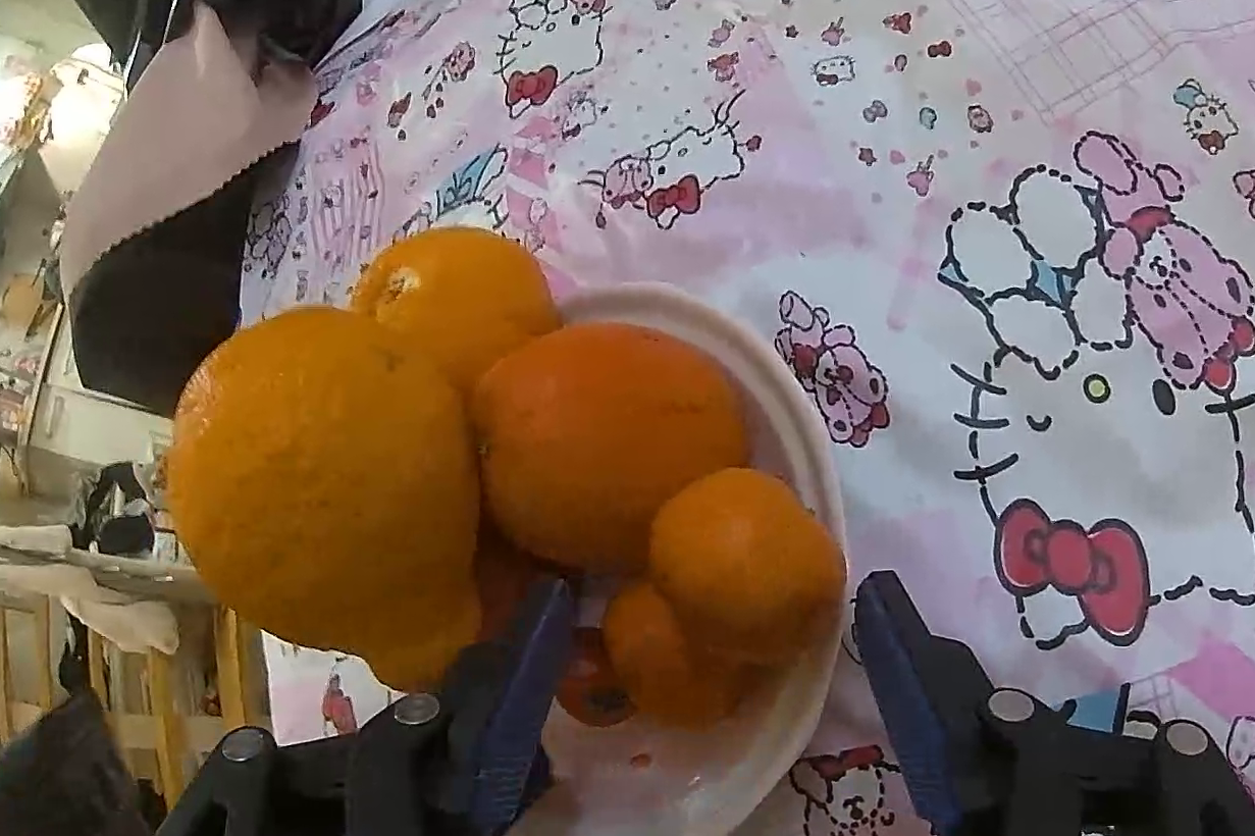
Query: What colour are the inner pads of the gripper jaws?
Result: The inner pads of the jaws are dark blue.
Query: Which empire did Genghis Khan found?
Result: Genghis Khan founded the Mongol Empire.
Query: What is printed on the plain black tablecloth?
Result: It's not plain black; it's pale with cartoon characters.
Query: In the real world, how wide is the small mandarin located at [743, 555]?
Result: approximately 40 mm
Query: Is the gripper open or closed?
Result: It's open.
